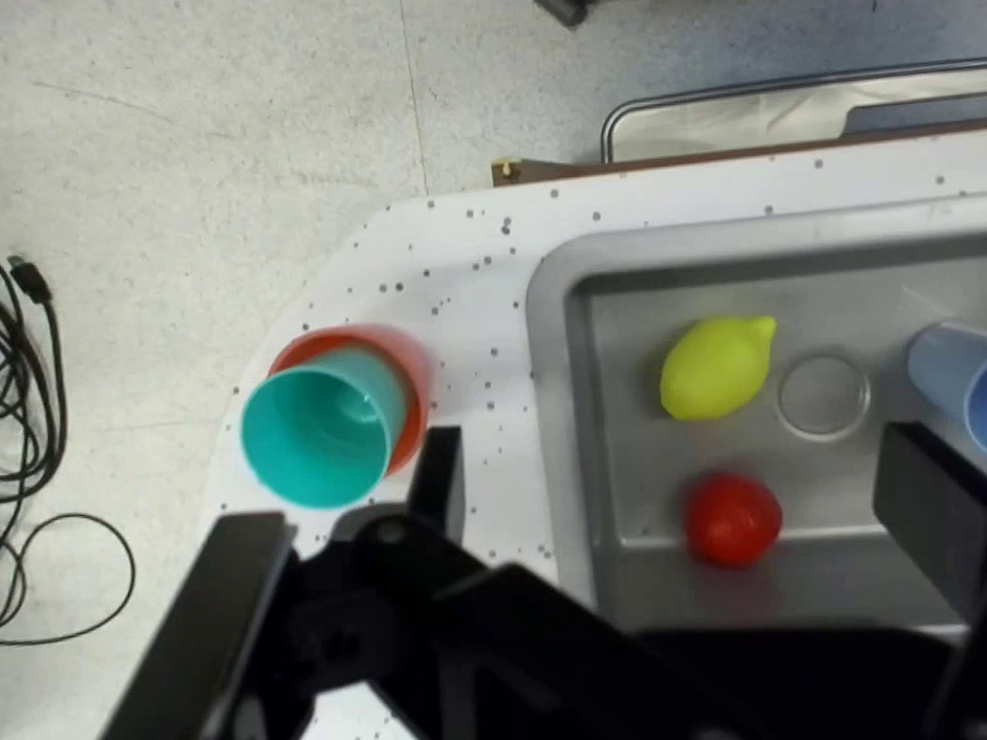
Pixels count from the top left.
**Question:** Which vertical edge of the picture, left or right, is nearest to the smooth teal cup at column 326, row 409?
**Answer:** Left.

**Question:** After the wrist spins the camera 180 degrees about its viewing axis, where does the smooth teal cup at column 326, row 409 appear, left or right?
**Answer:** Right.

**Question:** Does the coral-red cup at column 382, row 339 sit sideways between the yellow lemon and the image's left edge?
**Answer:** Yes.

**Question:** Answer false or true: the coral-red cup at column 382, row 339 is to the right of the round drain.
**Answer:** False.

